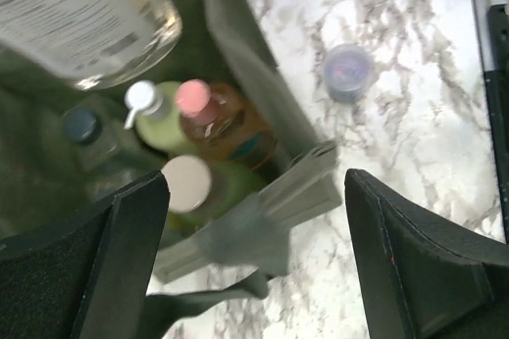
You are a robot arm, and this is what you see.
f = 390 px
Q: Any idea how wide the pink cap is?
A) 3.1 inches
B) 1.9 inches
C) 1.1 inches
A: C)
